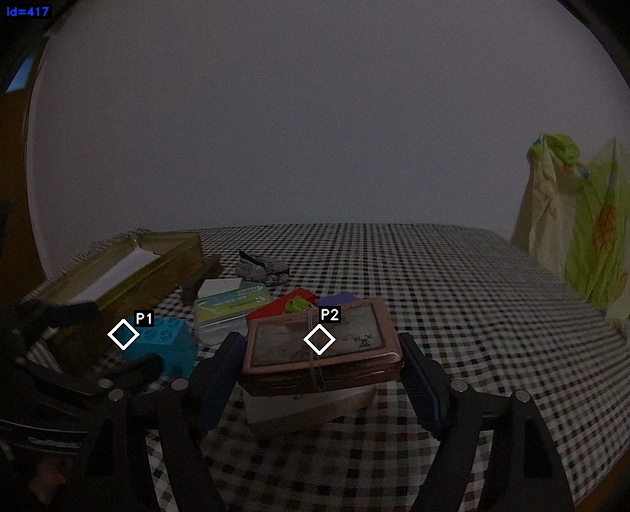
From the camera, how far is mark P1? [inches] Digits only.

5.8

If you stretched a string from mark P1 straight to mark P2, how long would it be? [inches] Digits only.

6.6

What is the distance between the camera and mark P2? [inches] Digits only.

4.1

